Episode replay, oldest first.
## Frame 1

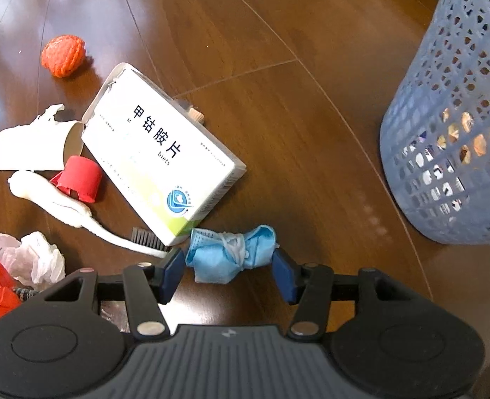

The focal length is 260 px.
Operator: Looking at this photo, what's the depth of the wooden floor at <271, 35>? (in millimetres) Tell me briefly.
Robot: Somewhere near 237mm.
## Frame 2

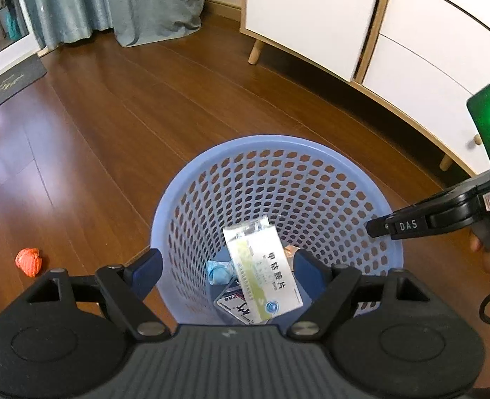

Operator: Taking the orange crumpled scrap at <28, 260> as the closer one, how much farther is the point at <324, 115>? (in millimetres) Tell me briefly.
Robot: Roughly 292mm farther from the camera.
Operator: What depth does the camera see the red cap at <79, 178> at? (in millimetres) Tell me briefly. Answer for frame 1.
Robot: It's about 167mm away.
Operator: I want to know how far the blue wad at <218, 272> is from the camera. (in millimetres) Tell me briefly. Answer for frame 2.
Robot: Roughly 378mm.
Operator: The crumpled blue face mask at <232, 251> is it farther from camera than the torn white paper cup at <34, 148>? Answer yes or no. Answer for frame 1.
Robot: No.
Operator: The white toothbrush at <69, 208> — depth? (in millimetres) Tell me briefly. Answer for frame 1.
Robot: 167mm.
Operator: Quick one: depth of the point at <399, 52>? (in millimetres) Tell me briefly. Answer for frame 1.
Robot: I'd say 248mm.
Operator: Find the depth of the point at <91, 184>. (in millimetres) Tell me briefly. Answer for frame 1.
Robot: Close to 173mm.
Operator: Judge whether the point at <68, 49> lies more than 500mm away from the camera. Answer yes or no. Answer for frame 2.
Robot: Yes.
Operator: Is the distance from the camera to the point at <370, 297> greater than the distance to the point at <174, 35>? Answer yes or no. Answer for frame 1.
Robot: No.
